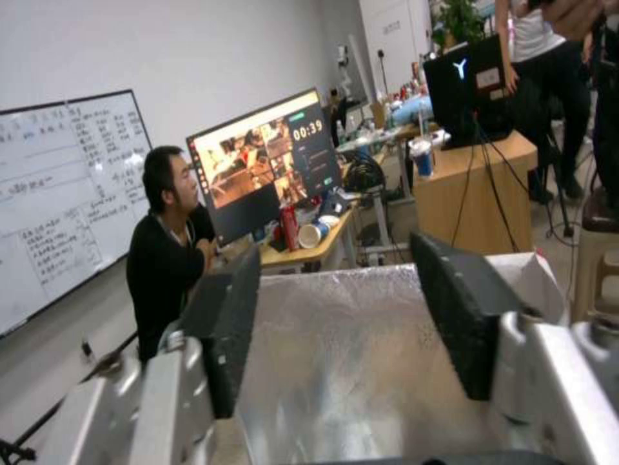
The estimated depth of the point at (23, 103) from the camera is 1.94 meters.
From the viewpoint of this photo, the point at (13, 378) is 1.90 meters away.
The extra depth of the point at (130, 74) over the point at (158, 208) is 1.10 meters.
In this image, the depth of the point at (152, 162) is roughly 1.42 meters.
